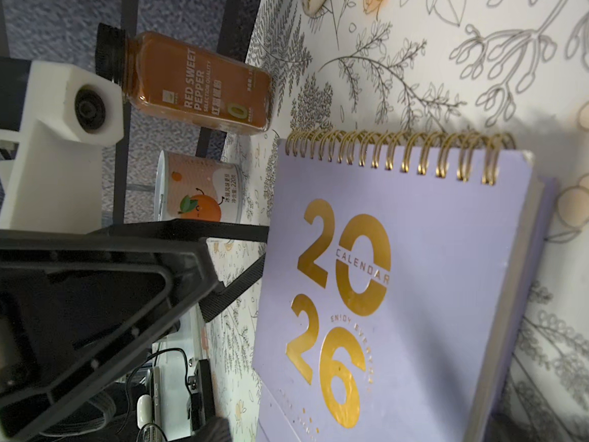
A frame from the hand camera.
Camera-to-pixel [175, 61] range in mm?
238 mm.
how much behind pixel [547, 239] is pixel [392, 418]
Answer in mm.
36 mm.
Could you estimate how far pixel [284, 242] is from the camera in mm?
203 mm.
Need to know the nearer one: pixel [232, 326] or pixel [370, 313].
Pixel [370, 313].
